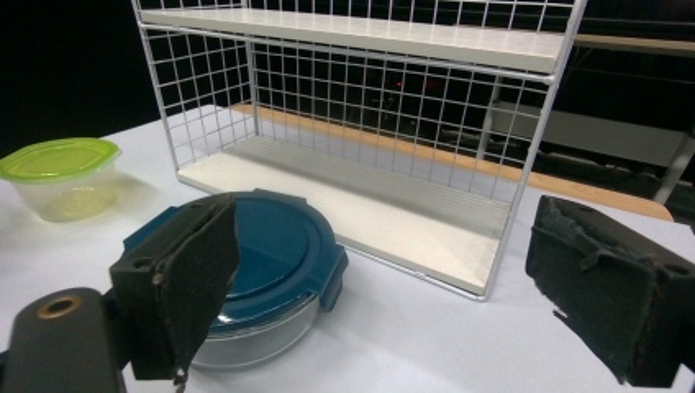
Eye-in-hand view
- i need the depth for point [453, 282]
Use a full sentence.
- Measured from the camera, point [453, 282] is 314 mm away.
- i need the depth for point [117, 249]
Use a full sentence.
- Measured from the camera, point [117, 249] is 348 mm away.
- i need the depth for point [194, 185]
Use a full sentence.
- Measured from the camera, point [194, 185] is 450 mm away.
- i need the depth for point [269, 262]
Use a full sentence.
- Measured from the camera, point [269, 262] is 240 mm away.
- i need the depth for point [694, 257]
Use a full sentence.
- Measured from the camera, point [694, 257] is 366 mm away.
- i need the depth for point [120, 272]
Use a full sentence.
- Measured from the camera, point [120, 272] is 61 mm away.
